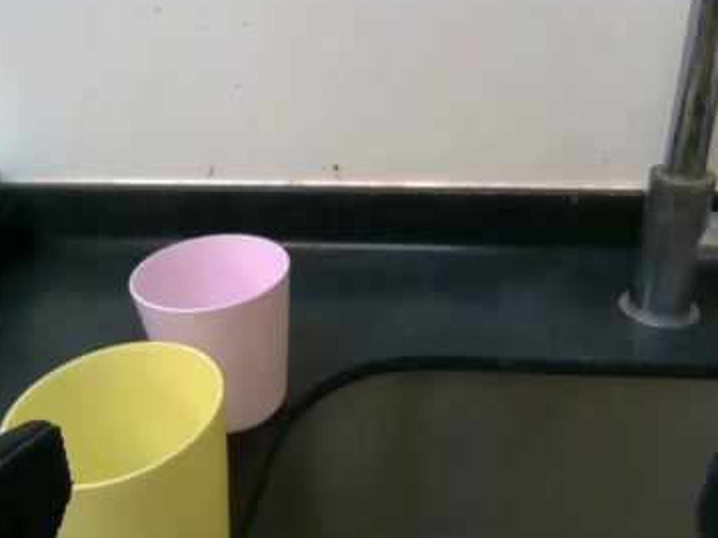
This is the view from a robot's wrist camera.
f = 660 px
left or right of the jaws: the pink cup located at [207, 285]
left
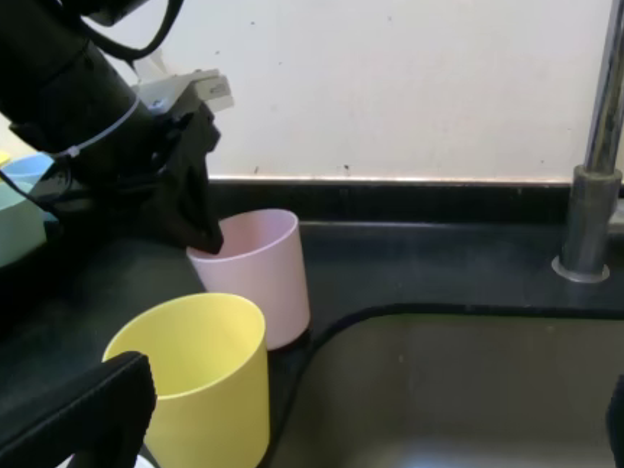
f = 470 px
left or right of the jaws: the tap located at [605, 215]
right
